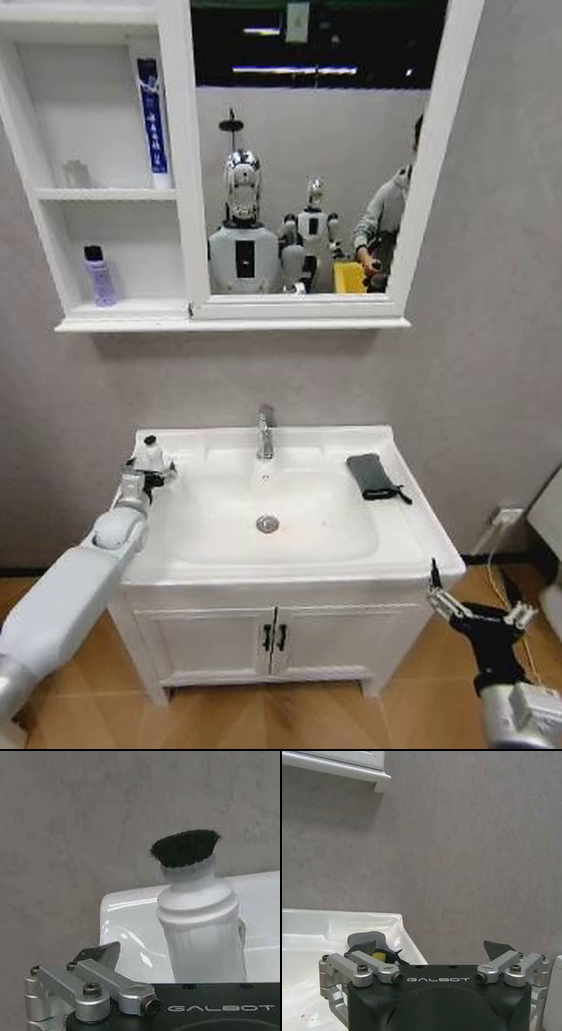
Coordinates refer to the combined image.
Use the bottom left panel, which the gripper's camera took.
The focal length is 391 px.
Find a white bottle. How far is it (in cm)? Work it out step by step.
Pixel: (199, 918)
Edge pixels: (159, 921), (237, 900)
Size in the image = √((237 − 159)² + (921 − 900)²) = 81 px
Physical size ≈ 3.7 cm
Distance from the camera = focal length × physical size / size in the image = 391 × 3.7 / 81 = 17.9 cm
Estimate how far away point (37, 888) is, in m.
0.348
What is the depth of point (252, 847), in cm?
33.5
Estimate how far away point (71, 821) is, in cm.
32.8
